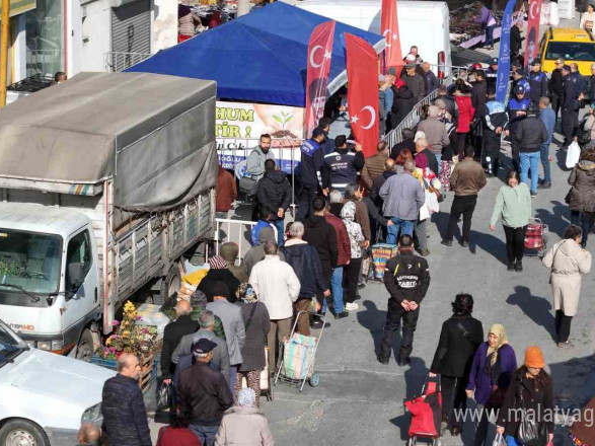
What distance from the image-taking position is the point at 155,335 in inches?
570

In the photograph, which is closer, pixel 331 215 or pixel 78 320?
pixel 78 320

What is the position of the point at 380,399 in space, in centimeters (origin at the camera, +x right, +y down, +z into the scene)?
(96, 204, 1407)

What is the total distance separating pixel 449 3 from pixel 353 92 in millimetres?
27500

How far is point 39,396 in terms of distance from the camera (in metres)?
11.7

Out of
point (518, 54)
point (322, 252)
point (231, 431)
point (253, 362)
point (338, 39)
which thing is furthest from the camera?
point (518, 54)

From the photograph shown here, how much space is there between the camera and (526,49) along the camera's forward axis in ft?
93.8

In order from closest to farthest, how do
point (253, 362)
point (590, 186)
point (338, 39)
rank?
point (253, 362)
point (590, 186)
point (338, 39)

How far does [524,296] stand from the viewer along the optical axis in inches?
698

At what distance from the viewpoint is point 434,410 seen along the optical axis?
1240cm

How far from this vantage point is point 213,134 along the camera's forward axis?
60.3 ft

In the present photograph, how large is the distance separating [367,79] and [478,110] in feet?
10.5

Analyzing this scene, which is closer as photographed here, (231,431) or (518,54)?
(231,431)

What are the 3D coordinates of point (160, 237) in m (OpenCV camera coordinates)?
(-1.79, 0.19, 15.93)

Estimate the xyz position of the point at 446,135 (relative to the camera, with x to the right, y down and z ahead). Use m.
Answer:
(2.66, -1.57, 21.82)

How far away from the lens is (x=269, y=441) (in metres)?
10.3

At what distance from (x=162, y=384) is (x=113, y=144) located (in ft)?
9.48

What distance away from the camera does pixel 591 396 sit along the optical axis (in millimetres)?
14265

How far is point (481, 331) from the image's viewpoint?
41.6ft

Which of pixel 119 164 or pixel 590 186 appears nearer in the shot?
pixel 119 164

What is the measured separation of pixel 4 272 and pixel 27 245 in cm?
38

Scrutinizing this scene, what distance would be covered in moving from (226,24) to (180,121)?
26.2 feet

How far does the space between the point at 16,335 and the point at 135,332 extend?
1875mm
